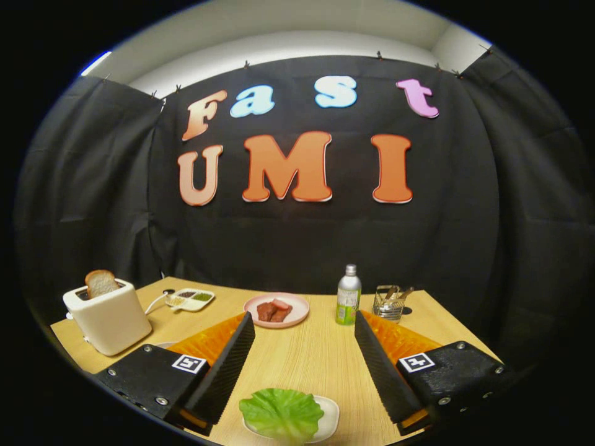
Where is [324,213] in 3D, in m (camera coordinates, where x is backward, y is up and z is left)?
(-0.761, 0.042, -0.101)

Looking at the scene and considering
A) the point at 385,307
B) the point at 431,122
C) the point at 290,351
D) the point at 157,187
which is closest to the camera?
the point at 290,351

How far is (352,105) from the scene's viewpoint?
69.9cm

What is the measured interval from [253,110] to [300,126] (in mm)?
279

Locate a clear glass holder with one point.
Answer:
(390, 301)

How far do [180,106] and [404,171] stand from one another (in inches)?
54.76

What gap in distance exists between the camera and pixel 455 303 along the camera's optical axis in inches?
24.99

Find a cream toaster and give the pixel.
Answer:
[107, 318]

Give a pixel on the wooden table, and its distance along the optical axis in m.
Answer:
(301, 362), 0.318 m

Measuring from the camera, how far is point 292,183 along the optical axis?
78.2 centimetres

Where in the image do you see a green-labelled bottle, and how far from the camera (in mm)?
(348, 303), 446 mm

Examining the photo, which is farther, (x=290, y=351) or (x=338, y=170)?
(x=338, y=170)

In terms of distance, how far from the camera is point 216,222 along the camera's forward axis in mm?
902

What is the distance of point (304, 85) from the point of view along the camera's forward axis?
2.442ft

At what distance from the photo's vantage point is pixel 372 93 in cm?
67.4

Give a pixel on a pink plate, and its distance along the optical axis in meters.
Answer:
(292, 319), 0.485 meters

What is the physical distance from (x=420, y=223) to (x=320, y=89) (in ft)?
2.607

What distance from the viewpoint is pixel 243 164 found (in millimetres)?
837

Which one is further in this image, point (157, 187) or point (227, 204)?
point (157, 187)

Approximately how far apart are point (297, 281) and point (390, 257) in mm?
394

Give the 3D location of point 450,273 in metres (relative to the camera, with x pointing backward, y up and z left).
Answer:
(-0.643, -0.234, -0.632)

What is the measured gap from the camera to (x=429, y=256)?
67.0 cm

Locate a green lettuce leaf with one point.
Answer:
(281,414)
